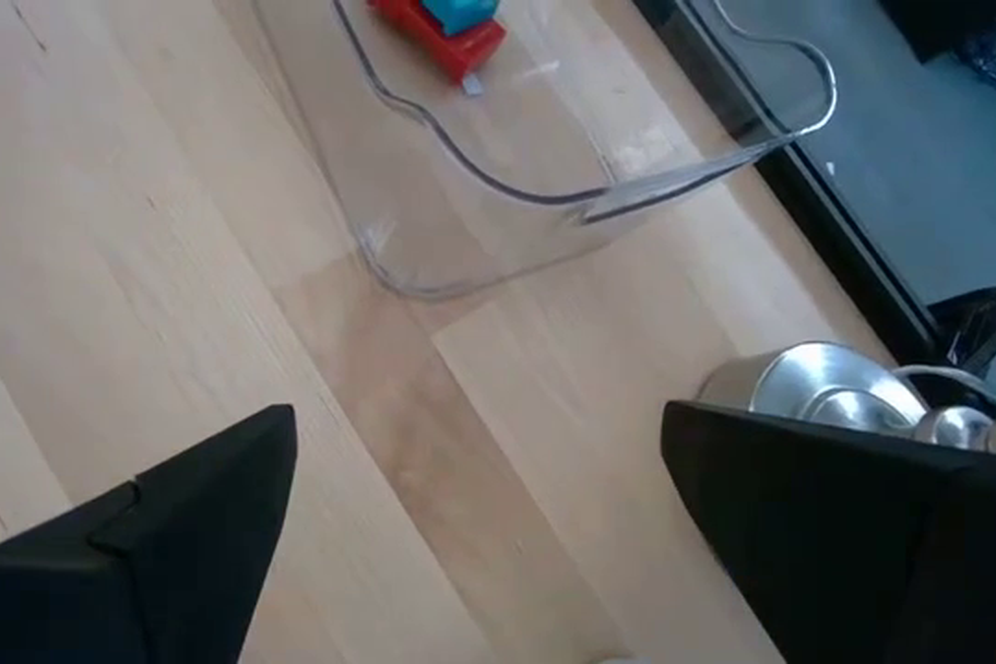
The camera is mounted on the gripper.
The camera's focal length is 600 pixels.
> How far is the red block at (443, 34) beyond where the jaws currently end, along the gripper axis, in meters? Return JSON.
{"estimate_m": 0.214}
